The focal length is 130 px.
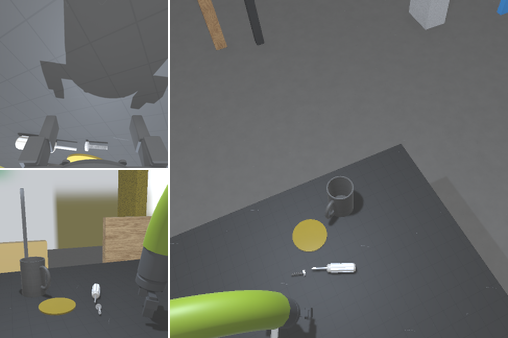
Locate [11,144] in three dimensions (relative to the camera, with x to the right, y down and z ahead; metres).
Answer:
(-0.158, 0.132, 0.300)

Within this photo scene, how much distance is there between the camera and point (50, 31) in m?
0.103

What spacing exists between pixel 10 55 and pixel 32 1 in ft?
0.187

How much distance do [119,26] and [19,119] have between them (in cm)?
20.0

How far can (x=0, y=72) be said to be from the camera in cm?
14.6

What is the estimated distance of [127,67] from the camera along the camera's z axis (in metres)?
0.110

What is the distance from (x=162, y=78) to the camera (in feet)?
0.364

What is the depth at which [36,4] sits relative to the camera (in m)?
0.091

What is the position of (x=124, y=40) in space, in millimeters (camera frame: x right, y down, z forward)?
(30, -32, 96)

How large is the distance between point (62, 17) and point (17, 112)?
0.160m

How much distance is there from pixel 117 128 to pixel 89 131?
0.141 feet

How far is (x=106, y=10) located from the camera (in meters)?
0.085

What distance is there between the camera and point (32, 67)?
13.1 centimetres

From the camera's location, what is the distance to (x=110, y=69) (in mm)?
115

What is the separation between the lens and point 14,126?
0.234 metres

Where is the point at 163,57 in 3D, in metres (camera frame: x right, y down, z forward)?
(0.061, -0.020, 0.099)
